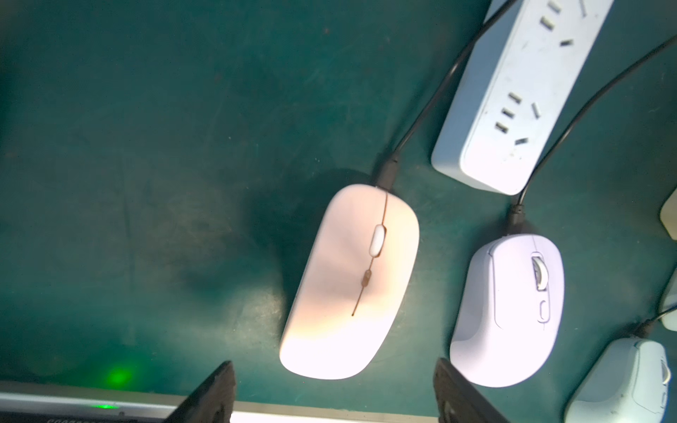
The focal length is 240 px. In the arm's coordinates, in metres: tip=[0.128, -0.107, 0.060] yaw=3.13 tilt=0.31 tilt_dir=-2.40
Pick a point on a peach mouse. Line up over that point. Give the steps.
Peach mouse: pixel (352, 285)
Where the gripper would land: (321, 320)
Gap right in the picture ≈ 0.016 m
Gap up in the picture ≈ 0.016 m
Picture right, in the arm's axes = (cos(yaw), sin(yaw)) = (cos(3.13), sin(3.13)) = (-1.000, 0.012)
Picture up, in the arm's axes = (-sin(yaw), cos(yaw)) = (-0.012, -1.000)
Move = gap right × picture right + gap up × picture up = 0.016 × (-1.000, 0.012) + 0.016 × (-0.012, -1.000) = (-0.016, -0.016) m
Goal = tip + move = (0.128, -0.107) + (-0.016, -0.016) = (0.112, -0.123) m
Distance to move = √((-0.016)² + (-0.016)²) = 0.023 m
Lined up already (within 0.02 m)? 0.023 ≥ 0.02, so no
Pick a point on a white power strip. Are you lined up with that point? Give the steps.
White power strip: pixel (512, 91)
Where the gripper would land: (321, 320)
Gap right in the picture ≈ 0.087 m
Gap up in the picture ≈ 0.102 m
Picture right, in the arm's axes = (cos(yaw), sin(yaw)) = (cos(3.13), sin(3.13)) = (-1.000, 0.012)
Picture up, in the arm's axes = (-sin(yaw), cos(yaw)) = (-0.012, -1.000)
Move = gap right × picture right + gap up × picture up = 0.087 × (-1.000, 0.012) + 0.102 × (-0.012, -1.000) = (-0.088, -0.101) m
Goal = tip + move = (0.128, -0.107) + (-0.088, -0.101) = (0.040, -0.208) m
Distance to move = √((-0.088)² + (-0.101)²) = 0.134 m
Lined up (within 0.02 m)? 0.134 ≥ 0.02, so no
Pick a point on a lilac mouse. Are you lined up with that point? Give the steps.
Lilac mouse: pixel (508, 311)
Where the gripper would land: (321, 320)
Gap right in the picture ≈ 0.111 m
Gap up in the picture ≈ -0.007 m (measured parallel to the ground, though from here the point appears above the landing spot)
Picture right, in the arm's axes = (cos(yaw), sin(yaw)) = (cos(3.13), sin(3.13)) = (-1.000, 0.012)
Picture up, in the arm's axes = (-sin(yaw), cos(yaw)) = (-0.012, -1.000)
Move = gap right × picture right + gap up × picture up = 0.111 × (-1.000, 0.012) + (-0.007) × (-0.012, -1.000) = (-0.111, 0.008) m
Goal = tip + move = (0.128, -0.107) + (-0.111, 0.008) = (0.017, -0.099) m
Distance to move = √((-0.111)² + 0.008²) = 0.111 m
Lined up (within 0.02 m)? 0.111 ≥ 0.02, so no
